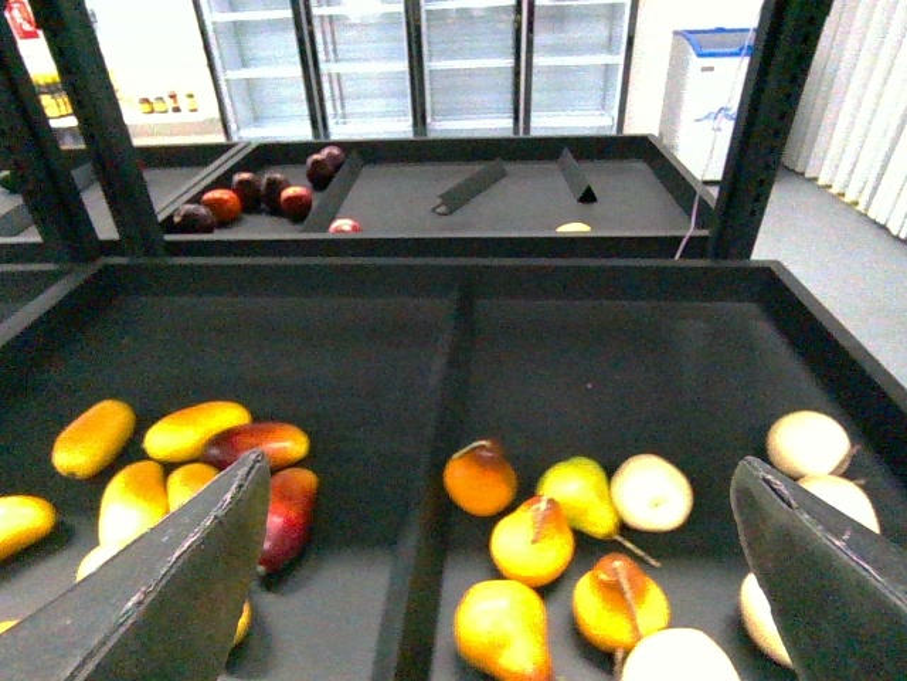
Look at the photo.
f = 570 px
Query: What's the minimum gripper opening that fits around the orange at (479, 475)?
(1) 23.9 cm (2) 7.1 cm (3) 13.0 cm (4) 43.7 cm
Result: (2) 7.1 cm
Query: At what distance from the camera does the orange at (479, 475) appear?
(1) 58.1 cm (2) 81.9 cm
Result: (1) 58.1 cm
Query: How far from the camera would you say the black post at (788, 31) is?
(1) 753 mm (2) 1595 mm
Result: (1) 753 mm
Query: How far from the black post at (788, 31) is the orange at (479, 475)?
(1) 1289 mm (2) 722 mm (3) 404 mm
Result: (2) 722 mm
